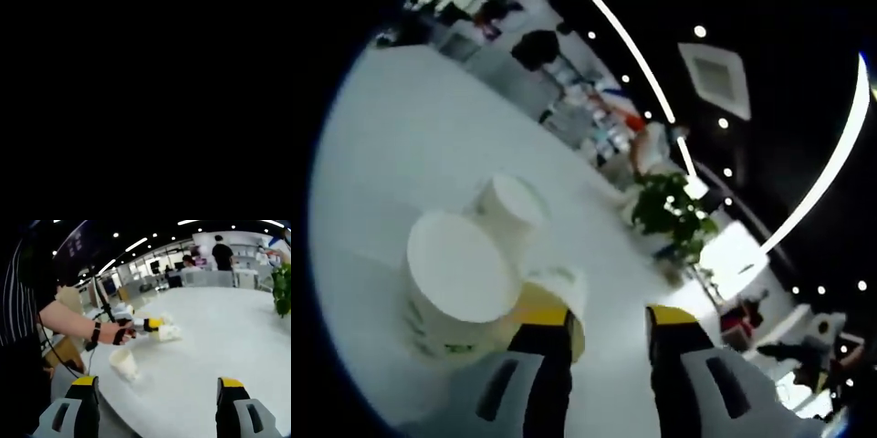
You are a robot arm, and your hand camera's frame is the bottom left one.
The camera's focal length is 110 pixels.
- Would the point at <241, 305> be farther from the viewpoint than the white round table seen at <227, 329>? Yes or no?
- yes
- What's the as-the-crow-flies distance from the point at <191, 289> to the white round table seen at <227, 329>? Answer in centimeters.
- Around 77.9cm.
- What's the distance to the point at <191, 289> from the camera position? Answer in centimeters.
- Depth: 98.4cm.
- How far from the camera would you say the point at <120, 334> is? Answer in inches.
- Its depth is about 14.9in.
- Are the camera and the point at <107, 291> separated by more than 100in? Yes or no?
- yes
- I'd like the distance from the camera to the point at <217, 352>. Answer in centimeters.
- Roughly 28.1cm.
